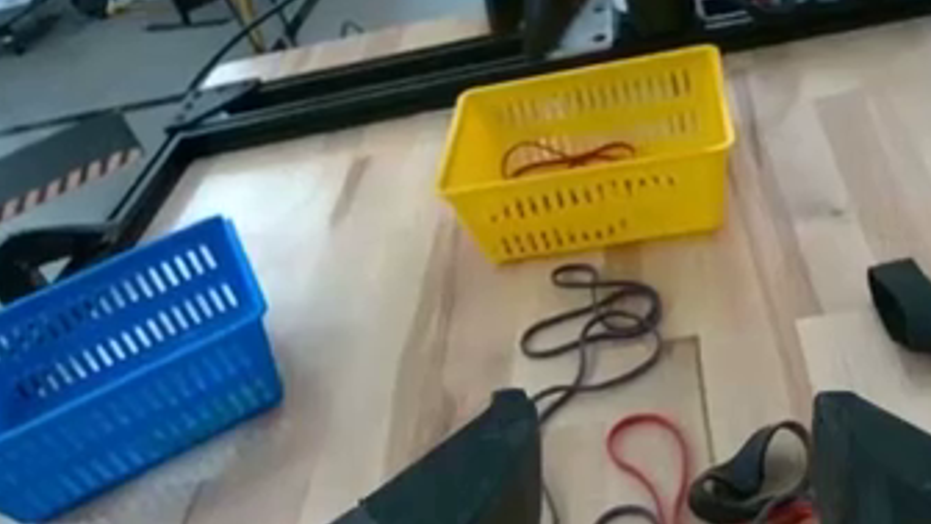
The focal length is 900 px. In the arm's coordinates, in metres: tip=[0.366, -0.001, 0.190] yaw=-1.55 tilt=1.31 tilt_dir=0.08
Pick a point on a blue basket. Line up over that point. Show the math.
Blue basket: at (181, 372)
Spot straight below the gripper: below the picture
Gap right in the picture ≈ -0.228 m
Gap up in the picture ≈ 0.216 m
Picture right, in the arm's axes = (cos(yaw), sin(yaw)) = (cos(-1.55), sin(-1.55)) = (0.021, -1.000)
Picture up, in the arm's axes = (-sin(yaw), cos(yaw)) = (1.000, 0.021)
Move = gap right × picture right + gap up × picture up = -0.228 × (0.021, -1.000) + 0.216 × (1.000, 0.021) = (0.211, 0.233) m
Target = tip + move = (0.366, -0.001) + (0.211, 0.233) = (0.577, 0.232) m
Length of the move = √(0.211² + 0.233²) = 0.314 m
Lined up before moving (within 0.02 m)? 0.314 ≥ 0.02, so no
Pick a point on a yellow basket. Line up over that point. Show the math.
Yellow basket: at (641, 101)
Spot straight below the gripper: below the picture
Gap right in the picture ≈ -0.016 m
Gap up in the picture ≈ 0.414 m
Picture right, in the arm's axes = (cos(yaw), sin(yaw)) = (cos(-1.55), sin(-1.55)) = (0.021, -1.000)
Picture up, in the arm's axes = (-sin(yaw), cos(yaw)) = (1.000, 0.021)
Move = gap right × picture right + gap up × picture up = -0.016 × (0.021, -1.000) + 0.414 × (1.000, 0.021) = (0.414, 0.025) m
Target = tip + move = (0.366, -0.001) + (0.414, 0.025) = (0.780, 0.024) m
Length of the move = √(0.414² + 0.025²) = 0.415 m
Lined up before moving (within 0.02 m)? 0.415 ≥ 0.02, so no
